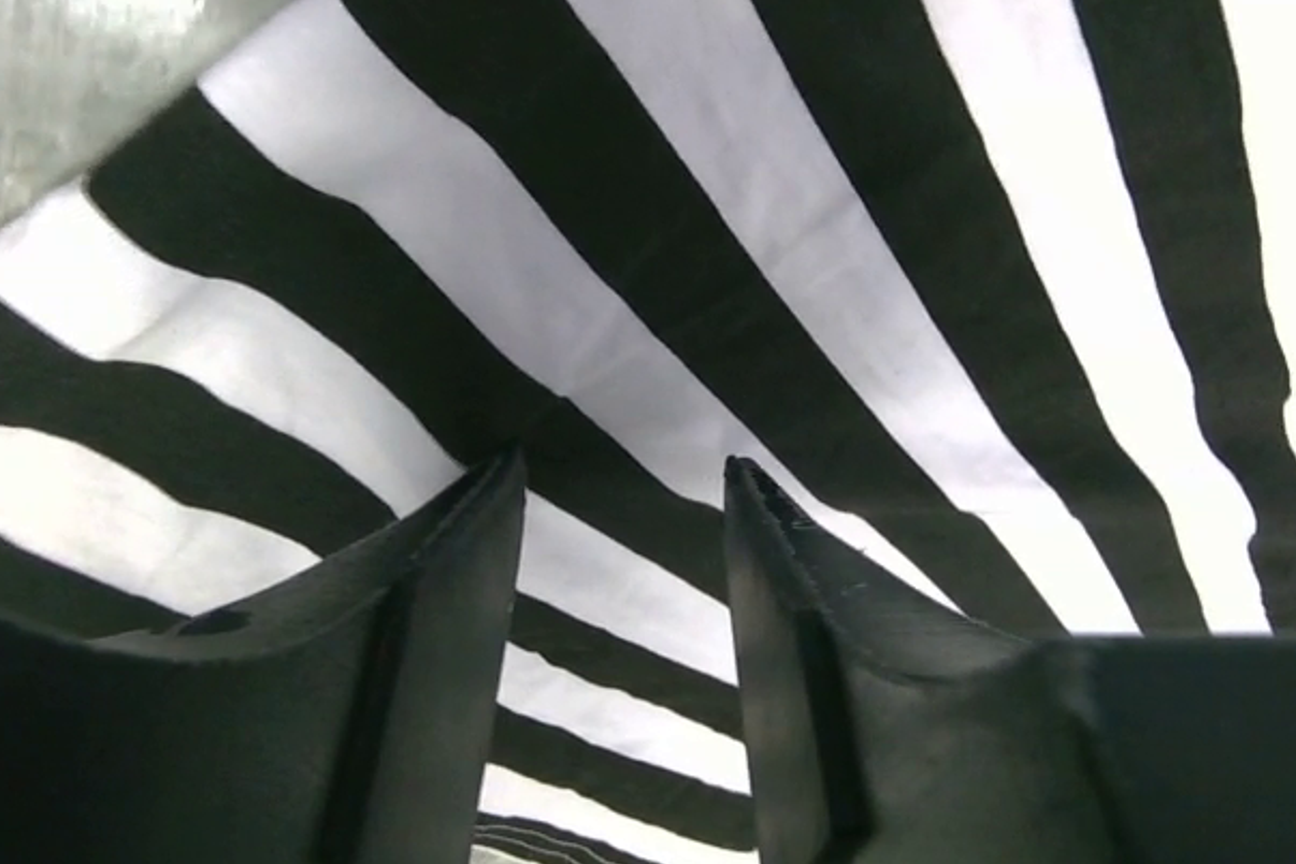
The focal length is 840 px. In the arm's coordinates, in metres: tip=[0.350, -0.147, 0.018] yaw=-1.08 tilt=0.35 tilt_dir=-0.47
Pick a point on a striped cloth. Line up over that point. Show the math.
Striped cloth: pixel (903, 177)
Spot straight below the gripper: (610, 438)
Offset right in the picture ≈ 0.047 m
Offset up in the picture ≈ 0.048 m
Picture right, in the arm's axes = (cos(yaw), sin(yaw)) = (cos(-1.08), sin(-1.08)) = (0.471, -0.882)
Picture up, in the arm's axes = (-sin(yaw), cos(yaw)) = (0.882, 0.471)
Move = offset right · picture right + offset up · picture up = 0.047 · (0.471, -0.882) + 0.048 · (0.882, 0.471) = (0.064, -0.019) m
Target = tip + move = (0.350, -0.147) + (0.064, -0.019) = (0.414, -0.166) m
Distance to move = √(0.064² + (-0.019)²) = 0.067 m
Already lined up (within 0.02 m)? 0.067 ≥ 0.02, so no
